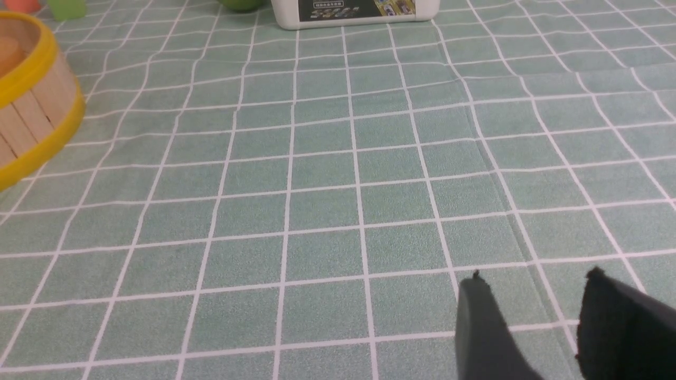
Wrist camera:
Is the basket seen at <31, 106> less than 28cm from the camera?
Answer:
nope
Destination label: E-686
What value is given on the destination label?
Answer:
E-686
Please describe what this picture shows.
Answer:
A surface covered with a grid-patterned cloth is shown, with a round container at the left, a few partly visible items along the top edge, and dark gripper fingers at the lower right.
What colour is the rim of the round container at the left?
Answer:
The rim of the round container is yellow.
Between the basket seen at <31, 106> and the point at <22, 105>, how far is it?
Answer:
0.8cm
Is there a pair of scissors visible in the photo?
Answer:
No, there is not.
